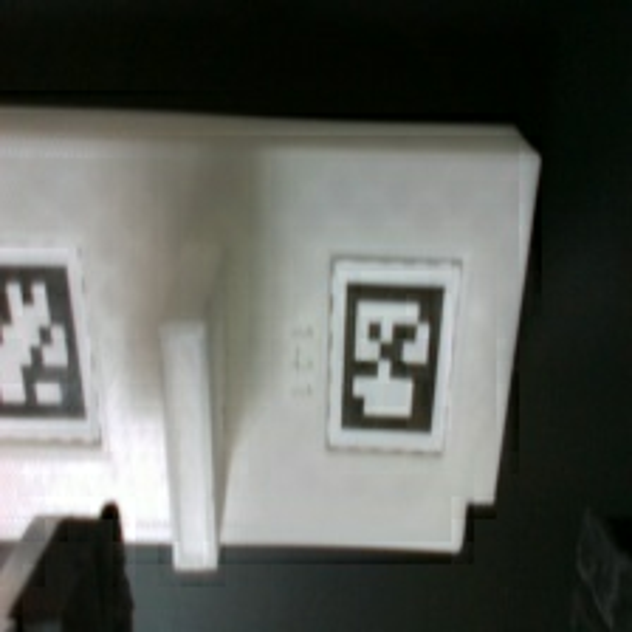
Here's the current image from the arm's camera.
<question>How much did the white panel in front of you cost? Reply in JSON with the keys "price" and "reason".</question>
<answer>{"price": null, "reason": "I can't tell the price from a photo"}</answer>
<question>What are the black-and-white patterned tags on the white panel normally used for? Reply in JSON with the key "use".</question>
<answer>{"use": "letting a camera identify an object and work out its position and orientation"}</answer>
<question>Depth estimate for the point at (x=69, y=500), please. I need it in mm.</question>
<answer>It's roughly 102 millimetres from the lens.</answer>
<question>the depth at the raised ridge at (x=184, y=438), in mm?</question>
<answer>Roughly 77 millimetres from the viewpoint.</answer>
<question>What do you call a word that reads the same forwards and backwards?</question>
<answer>It is called a palindrome.</answer>
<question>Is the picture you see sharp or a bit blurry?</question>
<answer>A bit blurry</answer>
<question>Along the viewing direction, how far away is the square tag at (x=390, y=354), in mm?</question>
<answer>Roughly 95 millimetres from the viewpoint.</answer>
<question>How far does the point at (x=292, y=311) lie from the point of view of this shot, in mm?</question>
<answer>It's 92 millimetres away.</answer>
